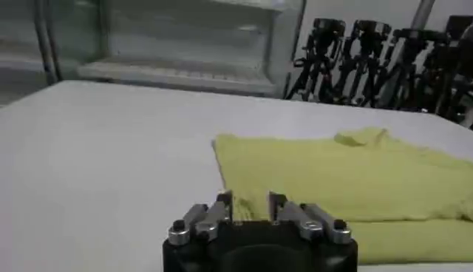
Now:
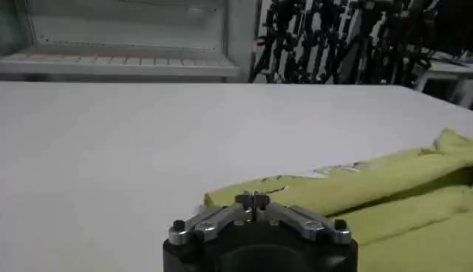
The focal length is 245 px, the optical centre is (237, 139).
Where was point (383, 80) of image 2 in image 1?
[423, 109]
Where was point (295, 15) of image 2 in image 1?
[333, 41]
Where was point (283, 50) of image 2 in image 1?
[319, 73]
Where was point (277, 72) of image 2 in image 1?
[312, 93]
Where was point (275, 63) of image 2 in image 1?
[311, 85]
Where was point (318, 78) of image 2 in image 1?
[354, 102]
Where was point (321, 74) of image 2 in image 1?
[358, 98]
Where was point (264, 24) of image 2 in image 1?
[304, 48]
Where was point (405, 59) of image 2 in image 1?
[453, 89]
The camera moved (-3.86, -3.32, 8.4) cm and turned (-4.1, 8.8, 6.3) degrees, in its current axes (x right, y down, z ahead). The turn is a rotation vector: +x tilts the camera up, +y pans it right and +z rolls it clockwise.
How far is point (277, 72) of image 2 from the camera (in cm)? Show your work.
Same point in image 1: (312, 93)
Lens distortion: small
With the camera's turn undone = (312, 93) rotated by (4.1, -8.8, -6.3) degrees = (267, 71)
Shift in x = 267 − 277 = -10 px
Pixels from centre = 267 − 237 = 30 px
Depth = (focal length × move right − pixels from centre × move ahead) ÷ shift = (245 × (-3.86) − 30 × 8.4) ÷ (-10) = (-945.7 − 252) ÷ (-10) = -1197.7 ÷ (-10) = 119.8 cm
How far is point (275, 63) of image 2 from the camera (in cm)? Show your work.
Same point in image 1: (311, 85)
Lens distortion: small
With the camera's turn undone = (311, 85) rotated by (4.1, -8.8, -6.3) degrees = (265, 63)
Shift in x = 265 − 275 = -10 px
Pixels from centre = 265 − 237 = 28 px
Depth = (focal length × move right − pixels from centre × move ahead) ÷ shift = (245 × (-3.86) − 28 × 8.4) ÷ (-10) = (-945.7 − 235.2) ÷ (-10) = -1180.9 ÷ (-10) = 118.1 cm
